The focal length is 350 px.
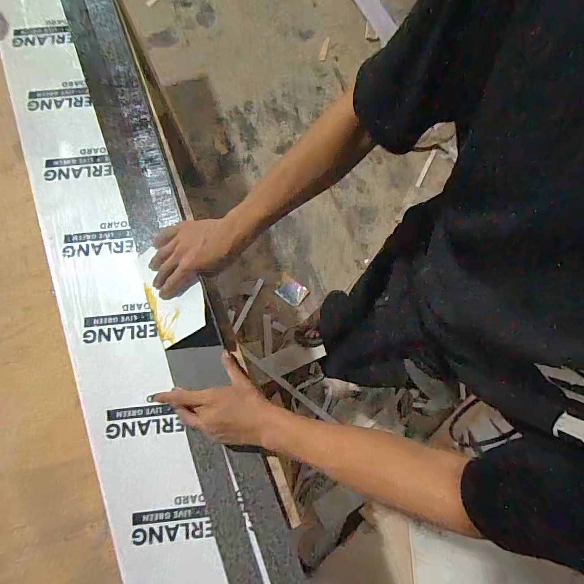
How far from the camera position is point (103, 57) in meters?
0.64

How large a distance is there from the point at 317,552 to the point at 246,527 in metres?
0.11

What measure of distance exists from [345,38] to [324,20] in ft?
0.46

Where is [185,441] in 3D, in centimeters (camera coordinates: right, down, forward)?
(-15.5, 21.8, 51.2)

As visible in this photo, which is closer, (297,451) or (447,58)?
(447,58)

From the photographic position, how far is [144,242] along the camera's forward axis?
22.53 inches

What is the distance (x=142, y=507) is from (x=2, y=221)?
1.666 feet

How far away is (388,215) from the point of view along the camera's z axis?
150.1cm

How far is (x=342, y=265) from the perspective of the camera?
141.7 cm

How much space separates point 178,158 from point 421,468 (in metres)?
1.44

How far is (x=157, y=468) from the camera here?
0.50 meters

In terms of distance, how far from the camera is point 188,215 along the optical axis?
0.62m

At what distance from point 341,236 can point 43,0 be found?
1091mm

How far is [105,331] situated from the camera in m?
0.54

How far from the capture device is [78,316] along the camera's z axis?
1.794ft

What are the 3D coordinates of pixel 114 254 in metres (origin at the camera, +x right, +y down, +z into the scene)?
(-0.286, -0.060, 0.568)

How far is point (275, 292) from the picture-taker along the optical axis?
54.34 inches

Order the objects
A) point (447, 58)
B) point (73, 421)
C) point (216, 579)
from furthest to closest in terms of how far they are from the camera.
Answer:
point (73, 421), point (216, 579), point (447, 58)

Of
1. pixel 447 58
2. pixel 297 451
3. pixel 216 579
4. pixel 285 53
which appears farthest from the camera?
pixel 285 53

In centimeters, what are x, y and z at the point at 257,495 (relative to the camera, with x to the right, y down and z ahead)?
(-5.0, 29.2, 50.4)

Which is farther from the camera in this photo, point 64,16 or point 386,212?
point 386,212

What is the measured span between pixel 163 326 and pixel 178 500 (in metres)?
0.25

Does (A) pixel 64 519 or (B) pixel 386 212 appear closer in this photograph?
(A) pixel 64 519
